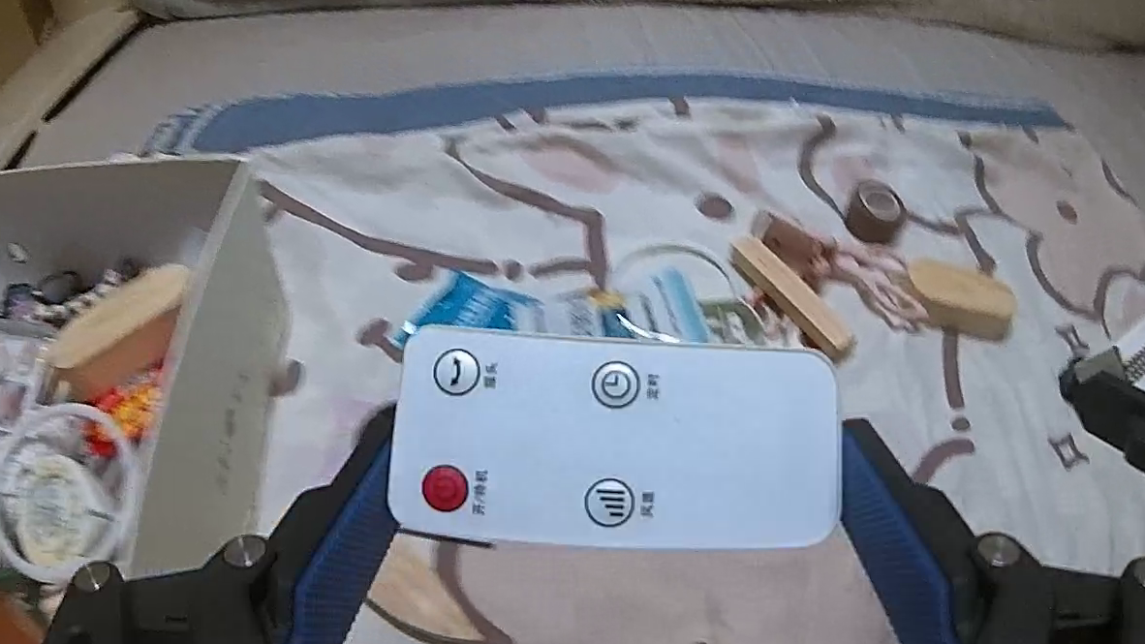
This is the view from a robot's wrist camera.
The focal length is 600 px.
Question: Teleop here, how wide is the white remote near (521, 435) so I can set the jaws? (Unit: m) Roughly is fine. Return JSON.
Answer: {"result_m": 0.04}

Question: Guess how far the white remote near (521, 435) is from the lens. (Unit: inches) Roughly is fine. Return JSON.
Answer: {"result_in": 4}

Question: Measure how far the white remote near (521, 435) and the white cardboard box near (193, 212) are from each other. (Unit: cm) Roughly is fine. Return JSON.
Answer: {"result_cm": 28}

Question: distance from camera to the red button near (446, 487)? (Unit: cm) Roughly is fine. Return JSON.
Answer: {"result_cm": 10}

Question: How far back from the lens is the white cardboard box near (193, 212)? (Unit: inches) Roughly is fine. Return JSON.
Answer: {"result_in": 11}

